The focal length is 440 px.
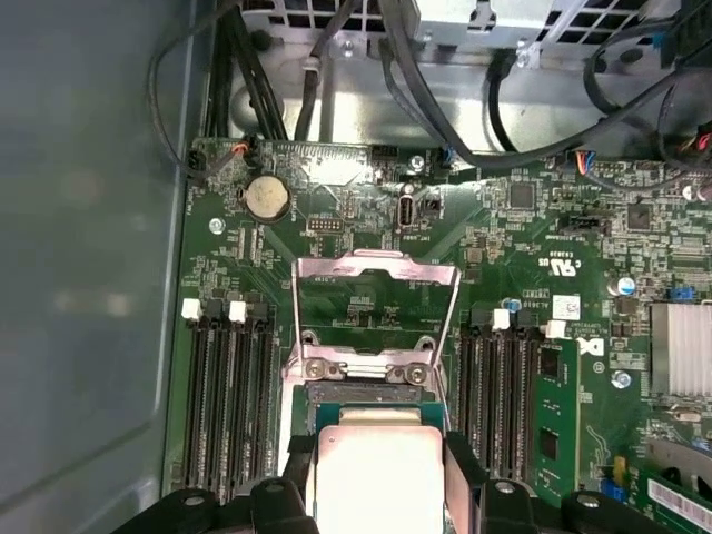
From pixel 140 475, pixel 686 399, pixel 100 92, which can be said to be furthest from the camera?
pixel 686 399

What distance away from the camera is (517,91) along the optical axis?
23.3 centimetres

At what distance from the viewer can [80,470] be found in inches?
5.58

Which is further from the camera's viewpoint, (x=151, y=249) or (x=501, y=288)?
(x=501, y=288)

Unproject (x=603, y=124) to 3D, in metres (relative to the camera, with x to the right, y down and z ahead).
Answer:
(0.116, -0.068, 0.202)

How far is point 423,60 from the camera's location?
0.24 meters

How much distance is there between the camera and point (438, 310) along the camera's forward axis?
0.21m

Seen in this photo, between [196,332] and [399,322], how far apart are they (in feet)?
0.31

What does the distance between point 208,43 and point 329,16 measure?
0.07m

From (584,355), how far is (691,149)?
114mm

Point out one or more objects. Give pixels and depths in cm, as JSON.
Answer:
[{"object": "chip", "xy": [377, 480], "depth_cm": 14.7}, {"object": "cpu cover", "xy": [376, 265], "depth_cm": 15.7}]

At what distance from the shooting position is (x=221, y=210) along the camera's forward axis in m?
0.21

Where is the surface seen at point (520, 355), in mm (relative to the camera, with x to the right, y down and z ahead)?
(76, 38, 201)

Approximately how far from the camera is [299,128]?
0.755 feet

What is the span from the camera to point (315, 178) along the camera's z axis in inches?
8.42

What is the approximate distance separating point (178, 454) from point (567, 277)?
0.655 ft

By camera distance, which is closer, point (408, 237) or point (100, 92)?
point (100, 92)

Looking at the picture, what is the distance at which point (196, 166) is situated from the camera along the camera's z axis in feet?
0.67
